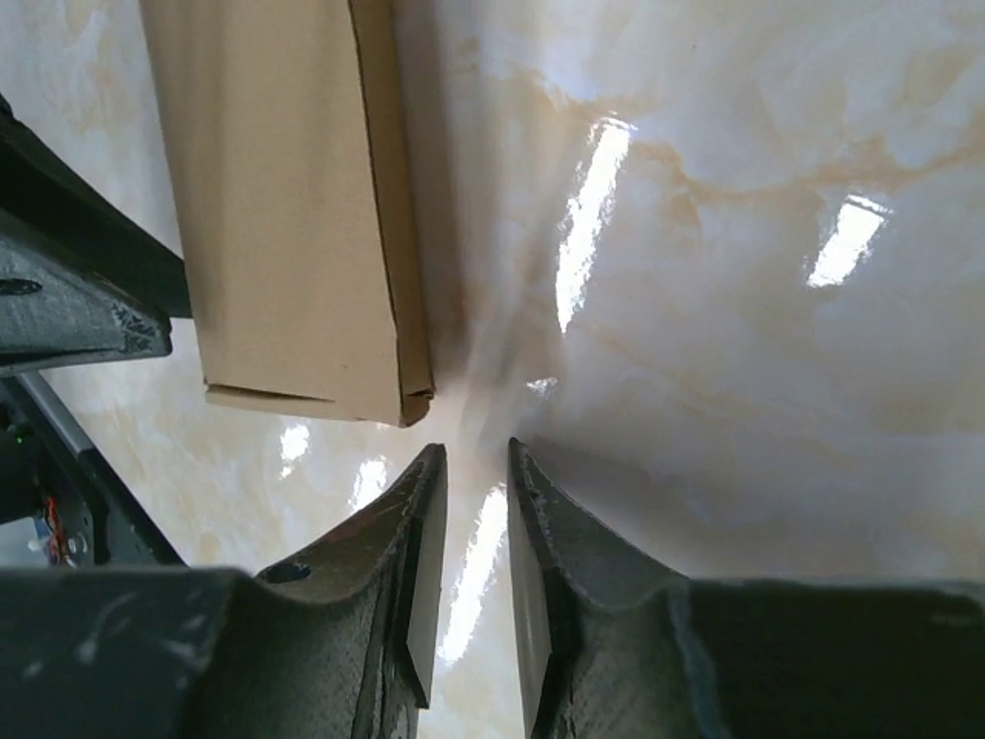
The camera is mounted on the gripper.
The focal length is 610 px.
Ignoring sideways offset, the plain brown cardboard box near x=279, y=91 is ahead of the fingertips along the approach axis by 6.1 centimetres.
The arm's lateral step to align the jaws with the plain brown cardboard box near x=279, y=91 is 4.6 centimetres to the left.
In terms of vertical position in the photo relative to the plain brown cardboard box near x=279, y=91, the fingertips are further down.
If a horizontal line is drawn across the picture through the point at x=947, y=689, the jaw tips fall above it.
